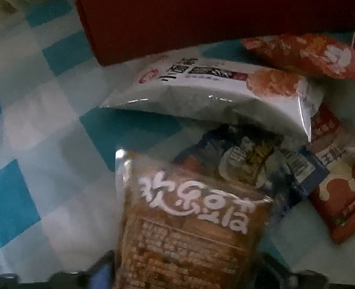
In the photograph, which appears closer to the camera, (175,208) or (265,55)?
(175,208)

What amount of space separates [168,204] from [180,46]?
14.3cm

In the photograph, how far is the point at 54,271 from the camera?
143mm

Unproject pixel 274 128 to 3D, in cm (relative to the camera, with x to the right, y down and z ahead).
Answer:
(5.2, -1.0, 15.2)

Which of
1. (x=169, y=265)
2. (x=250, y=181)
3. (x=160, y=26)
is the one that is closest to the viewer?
(x=169, y=265)

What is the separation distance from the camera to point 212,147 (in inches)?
6.75

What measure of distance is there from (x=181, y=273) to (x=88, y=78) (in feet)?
0.543

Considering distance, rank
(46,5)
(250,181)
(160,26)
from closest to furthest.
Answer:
1. (250,181)
2. (160,26)
3. (46,5)

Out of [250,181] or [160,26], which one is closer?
[250,181]

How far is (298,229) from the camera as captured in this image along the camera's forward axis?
0.149 m

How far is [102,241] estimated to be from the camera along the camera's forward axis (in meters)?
0.151

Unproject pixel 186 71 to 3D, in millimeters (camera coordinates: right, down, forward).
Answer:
(5, -45, 175)

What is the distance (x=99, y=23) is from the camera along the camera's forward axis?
0.185 m

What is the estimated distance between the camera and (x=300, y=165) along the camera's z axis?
0.159m

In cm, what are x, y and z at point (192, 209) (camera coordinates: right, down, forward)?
(0.7, 2.8, 12.3)

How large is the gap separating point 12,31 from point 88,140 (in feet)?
0.670

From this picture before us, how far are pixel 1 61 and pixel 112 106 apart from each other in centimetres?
16.6

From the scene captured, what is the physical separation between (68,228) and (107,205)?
27 mm

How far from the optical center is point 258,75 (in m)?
0.164

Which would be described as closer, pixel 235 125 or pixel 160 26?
pixel 235 125

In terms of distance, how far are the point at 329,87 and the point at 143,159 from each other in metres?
0.161

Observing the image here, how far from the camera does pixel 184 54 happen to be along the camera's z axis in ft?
0.732

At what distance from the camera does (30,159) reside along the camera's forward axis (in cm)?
18.3
